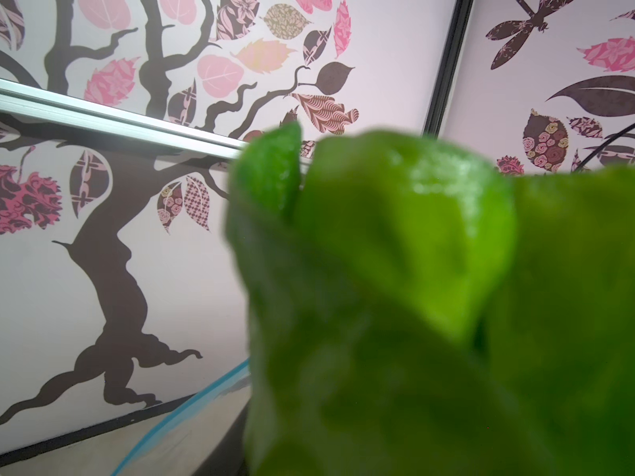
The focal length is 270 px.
Camera distance of pixel <379, 86> (centimetres)? Digits only.

57.2

How far from the camera would you say pixel <558, 93> is (centimetres)? Digits only.

46.5

Camera-wise, pixel <495, 25> or pixel <182, 66>, which is closer?

pixel <182, 66>

